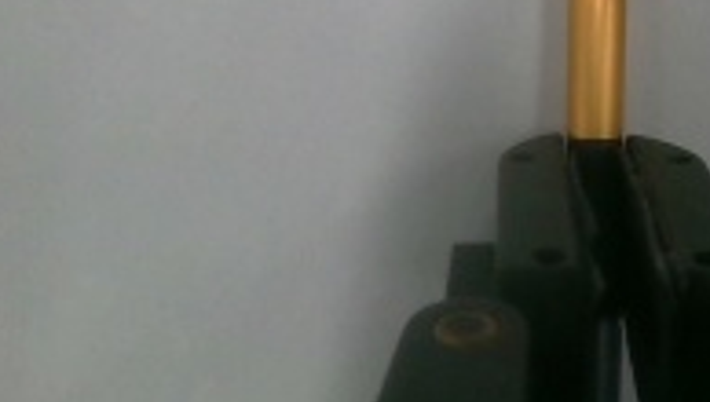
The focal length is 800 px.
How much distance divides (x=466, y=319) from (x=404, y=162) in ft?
0.14

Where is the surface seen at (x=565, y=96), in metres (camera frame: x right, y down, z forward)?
(0.027, -0.013, 0.098)

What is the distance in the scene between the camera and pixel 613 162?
3.46 inches

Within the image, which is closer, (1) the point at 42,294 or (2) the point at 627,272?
(2) the point at 627,272

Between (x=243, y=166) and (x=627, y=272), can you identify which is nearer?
(x=627, y=272)

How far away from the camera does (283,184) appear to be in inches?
4.33

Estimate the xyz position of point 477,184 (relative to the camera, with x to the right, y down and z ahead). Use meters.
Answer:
(0.017, -0.002, 0.107)

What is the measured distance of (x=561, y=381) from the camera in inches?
2.85

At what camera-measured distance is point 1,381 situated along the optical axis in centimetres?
11.9

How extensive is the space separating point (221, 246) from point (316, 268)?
1.3 cm

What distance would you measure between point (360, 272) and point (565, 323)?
0.04m

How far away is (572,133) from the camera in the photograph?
0.314 feet

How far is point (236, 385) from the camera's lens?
0.12m

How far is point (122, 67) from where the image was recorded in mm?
110

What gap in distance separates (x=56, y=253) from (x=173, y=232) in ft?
0.05

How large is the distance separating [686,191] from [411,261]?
42 mm

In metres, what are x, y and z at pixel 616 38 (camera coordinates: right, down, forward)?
(0.033, -0.021, 0.097)

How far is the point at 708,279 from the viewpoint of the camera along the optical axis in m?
0.07

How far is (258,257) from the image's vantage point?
0.11 m

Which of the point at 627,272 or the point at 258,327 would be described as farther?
the point at 258,327
